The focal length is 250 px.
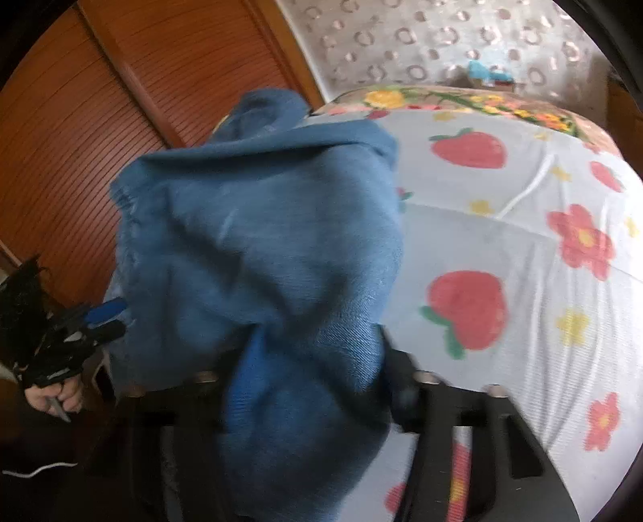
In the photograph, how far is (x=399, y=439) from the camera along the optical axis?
3.43 inches

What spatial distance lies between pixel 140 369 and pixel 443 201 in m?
0.263

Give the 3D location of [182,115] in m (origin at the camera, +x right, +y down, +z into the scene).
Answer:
(-0.463, -0.531, 0.662)

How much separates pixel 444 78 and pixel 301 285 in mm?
1971

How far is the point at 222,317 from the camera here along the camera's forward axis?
0.408 feet

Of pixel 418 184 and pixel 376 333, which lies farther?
pixel 418 184

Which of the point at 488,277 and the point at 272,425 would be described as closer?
the point at 272,425

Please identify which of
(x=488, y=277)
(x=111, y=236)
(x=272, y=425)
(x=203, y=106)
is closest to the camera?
(x=272, y=425)

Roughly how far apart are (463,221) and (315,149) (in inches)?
4.27

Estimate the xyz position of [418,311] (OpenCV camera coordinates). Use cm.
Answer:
(5.5, 2.4, 12.1)

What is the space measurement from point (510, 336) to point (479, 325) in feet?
0.063

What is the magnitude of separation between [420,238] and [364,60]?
203.0 centimetres

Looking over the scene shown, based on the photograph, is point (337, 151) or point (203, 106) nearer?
point (337, 151)

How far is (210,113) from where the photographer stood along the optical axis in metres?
0.745

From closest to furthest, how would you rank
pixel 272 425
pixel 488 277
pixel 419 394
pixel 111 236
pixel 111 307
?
pixel 419 394
pixel 272 425
pixel 488 277
pixel 111 307
pixel 111 236

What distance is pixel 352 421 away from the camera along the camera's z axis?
8.4 centimetres

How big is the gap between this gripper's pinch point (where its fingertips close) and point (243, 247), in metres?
0.061

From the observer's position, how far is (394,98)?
914 millimetres

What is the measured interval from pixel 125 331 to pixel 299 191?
8.11 inches

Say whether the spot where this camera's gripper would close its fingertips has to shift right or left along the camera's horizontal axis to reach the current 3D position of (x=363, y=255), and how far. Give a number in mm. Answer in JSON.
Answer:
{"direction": "right", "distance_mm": 20}

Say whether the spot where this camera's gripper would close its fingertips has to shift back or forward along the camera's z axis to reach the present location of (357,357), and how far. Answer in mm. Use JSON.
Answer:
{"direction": "back", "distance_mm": 42}

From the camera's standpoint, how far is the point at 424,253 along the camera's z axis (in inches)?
5.46

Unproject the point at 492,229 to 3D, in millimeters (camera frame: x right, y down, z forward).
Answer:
(114, -23, 126)

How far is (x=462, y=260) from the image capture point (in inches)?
4.93

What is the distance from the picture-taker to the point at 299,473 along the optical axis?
7.7 centimetres

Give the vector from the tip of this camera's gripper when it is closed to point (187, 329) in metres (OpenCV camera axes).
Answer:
(-0.078, 0.002, 0.003)

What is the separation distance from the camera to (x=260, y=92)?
1.091 feet
